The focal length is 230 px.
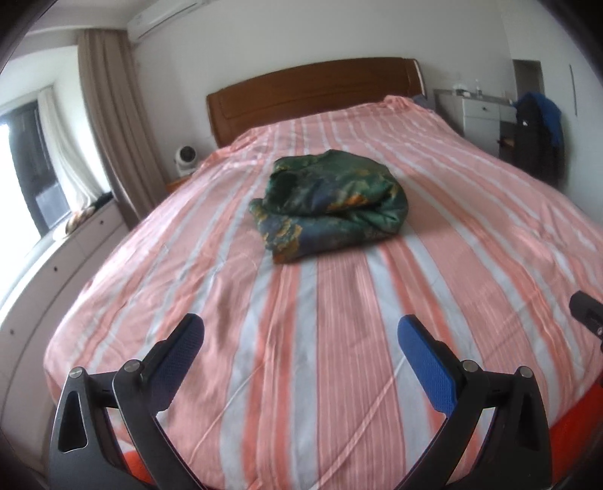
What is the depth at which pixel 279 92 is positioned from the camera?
1522mm

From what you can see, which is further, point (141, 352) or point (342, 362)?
point (141, 352)

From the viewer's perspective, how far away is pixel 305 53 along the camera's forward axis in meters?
1.400

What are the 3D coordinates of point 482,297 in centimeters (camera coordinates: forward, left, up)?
(23.0, -23.9, -6.2)

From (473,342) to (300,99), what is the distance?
6.094 feet

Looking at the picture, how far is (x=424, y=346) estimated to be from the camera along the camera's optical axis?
7.7cm

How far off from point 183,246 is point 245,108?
1.570 m

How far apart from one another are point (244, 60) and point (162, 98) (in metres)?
0.899

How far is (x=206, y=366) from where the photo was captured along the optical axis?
0.259m

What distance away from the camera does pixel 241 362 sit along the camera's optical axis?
24.9 centimetres

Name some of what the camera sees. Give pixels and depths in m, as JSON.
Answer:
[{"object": "small fan", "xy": [185, 156], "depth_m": 1.817}, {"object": "wooden headboard", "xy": [312, 91], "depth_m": 1.494}]

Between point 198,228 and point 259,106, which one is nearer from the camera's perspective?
point 198,228

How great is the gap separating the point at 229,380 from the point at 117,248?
0.861 meters

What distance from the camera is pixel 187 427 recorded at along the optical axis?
0.191m

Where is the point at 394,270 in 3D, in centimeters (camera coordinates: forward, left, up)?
(31.2, -13.6, -2.8)

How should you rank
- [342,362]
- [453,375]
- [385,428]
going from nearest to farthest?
[453,375]
[385,428]
[342,362]

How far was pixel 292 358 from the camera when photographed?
0.782 ft

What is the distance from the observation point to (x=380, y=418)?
16.6cm
